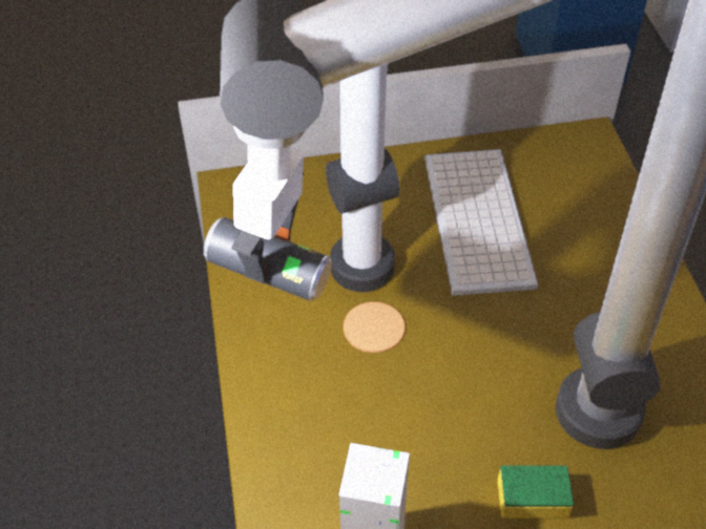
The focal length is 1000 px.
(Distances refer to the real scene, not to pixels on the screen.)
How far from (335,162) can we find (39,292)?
150.3 centimetres

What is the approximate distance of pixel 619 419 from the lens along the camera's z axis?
1344 mm

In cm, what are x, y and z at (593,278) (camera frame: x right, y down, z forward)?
(37.0, 2.2, 154.7)

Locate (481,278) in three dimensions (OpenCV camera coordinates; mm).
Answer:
(197, 22, 1531)

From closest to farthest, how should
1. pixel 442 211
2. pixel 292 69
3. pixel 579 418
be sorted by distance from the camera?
1. pixel 292 69
2. pixel 579 418
3. pixel 442 211

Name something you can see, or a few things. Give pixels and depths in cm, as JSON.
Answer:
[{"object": "sponge", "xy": [535, 491], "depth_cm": 127.2}, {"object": "can", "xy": [278, 259], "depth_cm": 106.5}, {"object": "keyboard", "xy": [479, 224], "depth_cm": 160.0}, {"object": "coaster", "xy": [373, 326], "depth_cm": 148.5}]

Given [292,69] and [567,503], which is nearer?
[292,69]

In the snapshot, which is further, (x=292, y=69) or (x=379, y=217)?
(x=379, y=217)

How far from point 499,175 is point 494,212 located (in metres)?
0.09

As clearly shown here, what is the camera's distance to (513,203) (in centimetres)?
163.4

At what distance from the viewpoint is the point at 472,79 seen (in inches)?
65.56

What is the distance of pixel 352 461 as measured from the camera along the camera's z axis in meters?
1.12

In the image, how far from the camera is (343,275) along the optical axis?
151.4 centimetres

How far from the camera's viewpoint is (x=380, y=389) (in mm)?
1418

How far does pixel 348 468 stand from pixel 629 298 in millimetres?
375

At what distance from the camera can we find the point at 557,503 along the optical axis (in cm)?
126.2

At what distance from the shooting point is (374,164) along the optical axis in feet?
4.45

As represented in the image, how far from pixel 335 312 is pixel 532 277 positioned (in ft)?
1.00
